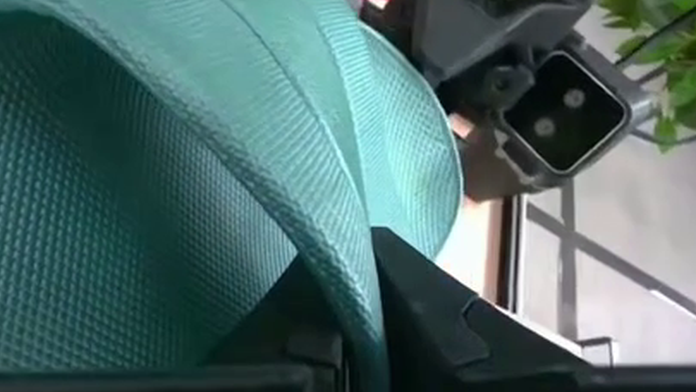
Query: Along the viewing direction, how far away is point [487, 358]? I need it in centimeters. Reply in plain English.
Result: Point [487, 358] has a depth from the camera of 6.3 centimeters.
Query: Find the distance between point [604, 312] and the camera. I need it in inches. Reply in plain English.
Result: From the viewpoint of this photo, point [604, 312] is 88.0 inches away.
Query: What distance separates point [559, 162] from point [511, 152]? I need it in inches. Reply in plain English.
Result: The direct distance between point [559, 162] and point [511, 152] works out to 0.8 inches.
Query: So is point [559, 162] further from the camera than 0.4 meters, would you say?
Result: no
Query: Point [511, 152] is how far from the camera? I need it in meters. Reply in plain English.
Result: Point [511, 152] appears at a camera distance of 0.264 meters.
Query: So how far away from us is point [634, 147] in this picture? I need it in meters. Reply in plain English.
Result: In camera coordinates, point [634, 147] has a depth of 2.865 meters.
